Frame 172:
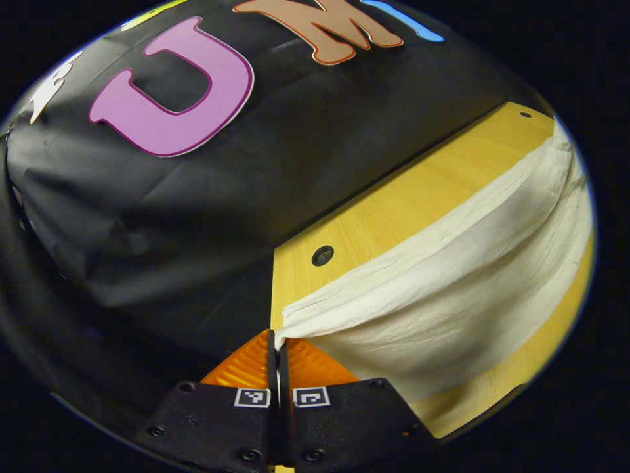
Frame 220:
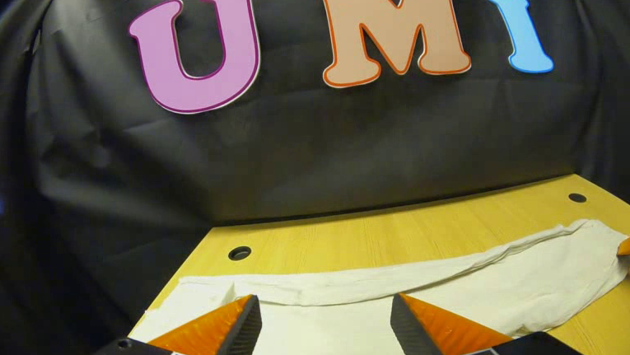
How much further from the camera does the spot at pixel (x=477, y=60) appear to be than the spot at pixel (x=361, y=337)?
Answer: The additional distance from the camera to the spot at pixel (x=477, y=60), beyond the spot at pixel (x=361, y=337), is 16.8 centimeters.
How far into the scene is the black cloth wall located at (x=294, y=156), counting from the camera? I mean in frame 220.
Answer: The distance between the lens and the black cloth wall located at (x=294, y=156) is 55.4 centimeters.
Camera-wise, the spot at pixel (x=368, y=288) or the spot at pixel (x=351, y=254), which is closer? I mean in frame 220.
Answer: Between the spot at pixel (x=351, y=254) and the spot at pixel (x=368, y=288), the nearer to the camera turns out to be the spot at pixel (x=368, y=288).
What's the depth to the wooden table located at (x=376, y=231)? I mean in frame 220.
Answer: Relative to the camera, the wooden table located at (x=376, y=231) sits at a depth of 56.1 centimeters.
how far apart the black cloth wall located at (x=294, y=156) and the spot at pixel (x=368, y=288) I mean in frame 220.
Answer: A straight line from the black cloth wall located at (x=294, y=156) to the spot at pixel (x=368, y=288) would be 33.1 centimeters long.
